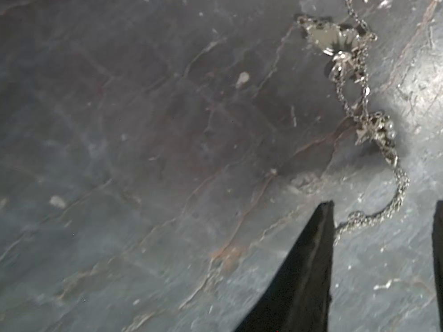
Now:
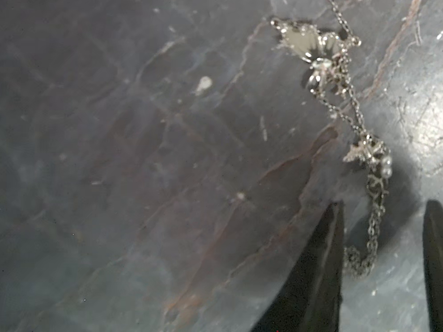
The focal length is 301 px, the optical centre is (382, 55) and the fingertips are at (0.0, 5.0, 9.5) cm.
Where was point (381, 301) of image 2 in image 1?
[388, 256]
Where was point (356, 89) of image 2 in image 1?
[374, 84]
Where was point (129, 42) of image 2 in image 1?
[178, 42]
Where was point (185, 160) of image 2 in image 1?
[226, 142]
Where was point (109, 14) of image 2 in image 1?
[160, 16]
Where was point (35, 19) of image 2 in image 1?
[95, 21]
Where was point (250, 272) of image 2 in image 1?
[281, 231]
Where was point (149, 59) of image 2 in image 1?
[195, 57]
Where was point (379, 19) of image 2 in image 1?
[396, 24]
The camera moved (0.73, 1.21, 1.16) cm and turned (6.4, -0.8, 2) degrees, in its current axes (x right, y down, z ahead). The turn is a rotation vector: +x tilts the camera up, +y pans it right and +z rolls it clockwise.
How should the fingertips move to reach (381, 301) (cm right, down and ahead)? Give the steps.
Same point in image 1: (388, 256)
Lens distortion: small
With the camera's turn undone = (388, 256) rotated by (-6.4, 0.8, -2) degrees = (401, 308)
Disparity in x = 401 − 381 = 20 px
Pixels from centre = 401 − 382 = 19 px
Depth = (focal length × move right − pixels from centre × move ahead) / disparity = (301 × 0.73 − 19 × 1.16) / 20 = (219.73 − 22.04) / 20 = 197.69 / 20 = 9.9 cm
Right of the camera ≈ 0.0 cm
Down from the camera ≈ 7.6 cm
From the fingertips = (right, down, depth) − fingertips = (0.0, 7.6, 9.9) − (0.0, 5.0, 9.5) = (0.0, 2.6, 0.4) cm
If I closed now, would that point be between the fingertips? no
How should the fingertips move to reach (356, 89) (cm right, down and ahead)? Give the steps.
Same point in image 1: (374, 84)
Lens distortion: small
With the camera's turn undone = (374, 84) rotated by (-6.4, 0.8, -2) degrees = (380, 119)
Disparity in y = 119 − 89 = 30 px
Pixels from centre = 119 − 55 = 64 px
Depth = (focal length × move down − pixels from centre × move ahead) / disparity = (301 × 1.21 − 64 × 1.16) / 30 = (364.21 − 74.24) / 30 = 289.97 / 30 = 9.7 cm
Right of the camera = (x − centre x) × depth / focal length = (356 − 382) × 9.7 / 301 = -0.8 cm
Down from the camera = (y − centre y) × depth / focal length = (89 − 55) × 9.7 / 301 = 1.1 cm
From the fingertips = (right, down, depth) − fingertips = (-0.8, 1.1, 9.7) − (0.0, 5.0, 9.5) = (-0.8, -3.9, 0.2) cm
If I closed now, would that point be between the fingertips? no
